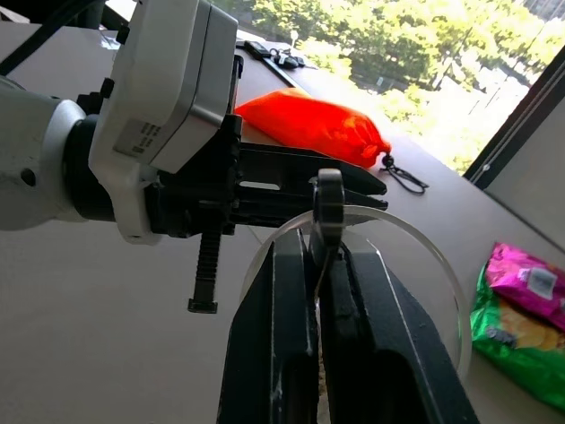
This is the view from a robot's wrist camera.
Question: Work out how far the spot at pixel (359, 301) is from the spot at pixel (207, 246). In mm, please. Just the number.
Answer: 109

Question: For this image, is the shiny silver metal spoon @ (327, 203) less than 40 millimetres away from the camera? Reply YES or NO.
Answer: NO.

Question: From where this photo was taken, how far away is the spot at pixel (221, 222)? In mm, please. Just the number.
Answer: 163

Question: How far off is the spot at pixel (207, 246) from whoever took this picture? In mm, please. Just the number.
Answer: 163

